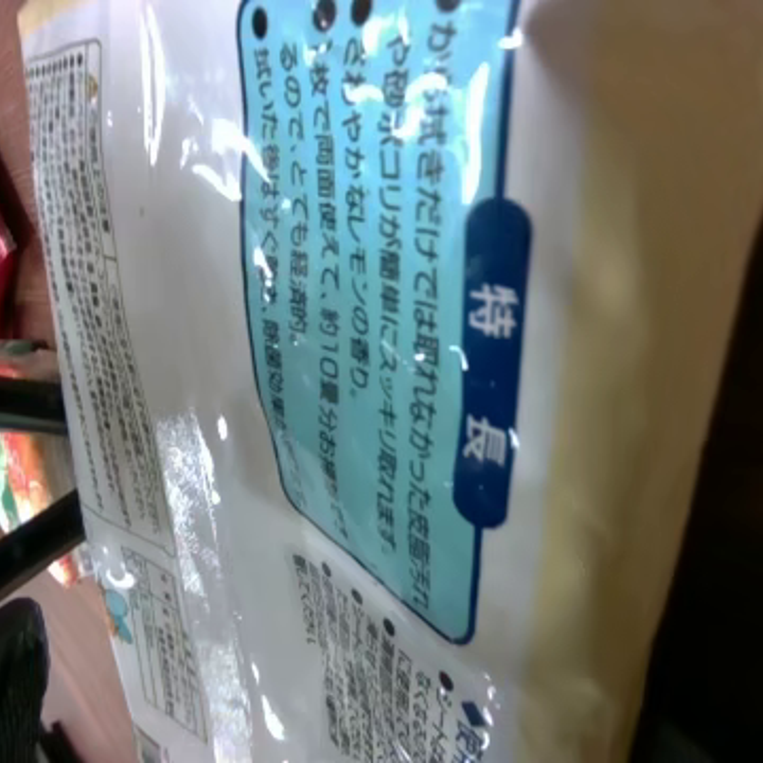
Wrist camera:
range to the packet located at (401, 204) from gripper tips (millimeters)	61
